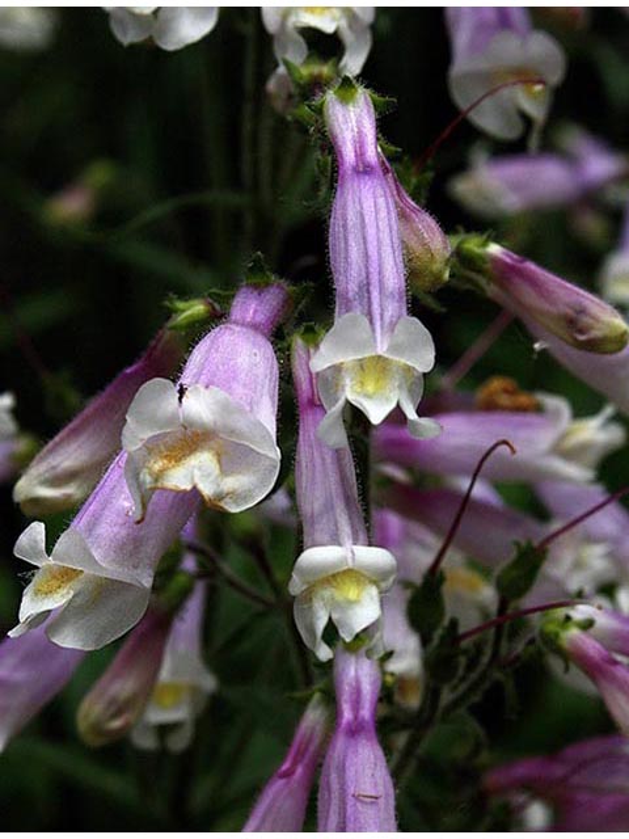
Question: How much distance separates the camera from the hairy flower tube seen at (367, 285)?
Answer: about 17.1 centimeters

Question: How far away from the viewer does the white-tipped flower seen at (214, 416) sit?
Answer: about 16.3 centimeters

Question: is the white petal seen at (98, 614) further away than 9.9 centimeters from cam
(Y/N)
Answer: Y

Question: How far is the surface at (226, 358) from me, looking through this camera?
Answer: about 17.0 centimeters

Question: how far apart the white-tipped flower seen at (214, 416) and the white petal seen at (98, 614)
Answer: about 1.8 centimeters

Question: Estimate depth: the surface at (457, 29).
Answer: about 22.5 centimeters

Question: Guess how far the surface at (294, 294) is from the lens.
Answer: about 18.0 centimeters

